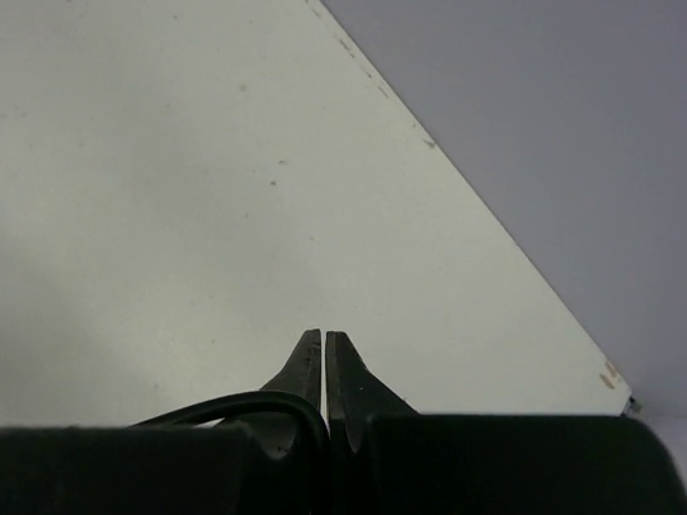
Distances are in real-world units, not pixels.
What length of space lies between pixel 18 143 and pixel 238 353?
27.2 cm

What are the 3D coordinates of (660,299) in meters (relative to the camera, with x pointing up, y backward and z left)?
(-0.049, -0.576, -0.362)

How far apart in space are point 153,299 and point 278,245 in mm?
136

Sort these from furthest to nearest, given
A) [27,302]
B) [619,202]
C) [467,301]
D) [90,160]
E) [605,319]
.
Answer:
[605,319], [467,301], [619,202], [90,160], [27,302]

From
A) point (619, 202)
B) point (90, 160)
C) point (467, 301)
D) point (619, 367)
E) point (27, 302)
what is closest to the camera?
point (27, 302)

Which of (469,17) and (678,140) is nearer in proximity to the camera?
(678,140)

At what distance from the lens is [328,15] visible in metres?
0.601

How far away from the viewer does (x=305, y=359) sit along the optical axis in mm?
116

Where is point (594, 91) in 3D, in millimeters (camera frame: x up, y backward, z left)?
(155, -471, -234)

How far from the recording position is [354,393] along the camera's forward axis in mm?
94

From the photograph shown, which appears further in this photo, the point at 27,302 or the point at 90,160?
the point at 90,160

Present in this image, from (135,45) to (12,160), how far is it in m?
0.166

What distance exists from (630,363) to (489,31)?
472 millimetres

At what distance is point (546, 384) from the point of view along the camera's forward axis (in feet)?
2.097

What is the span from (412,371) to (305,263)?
6.69 inches

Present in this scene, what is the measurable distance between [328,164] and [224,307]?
0.200 m

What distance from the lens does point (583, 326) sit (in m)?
0.684

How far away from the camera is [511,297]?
0.641 metres

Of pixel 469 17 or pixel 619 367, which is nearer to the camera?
pixel 469 17

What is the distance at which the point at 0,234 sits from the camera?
1.341 ft

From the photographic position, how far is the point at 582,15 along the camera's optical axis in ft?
1.427

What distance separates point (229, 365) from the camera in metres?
0.471

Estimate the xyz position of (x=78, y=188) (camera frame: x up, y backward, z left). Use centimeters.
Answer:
(6.3, -44.2, 24.0)
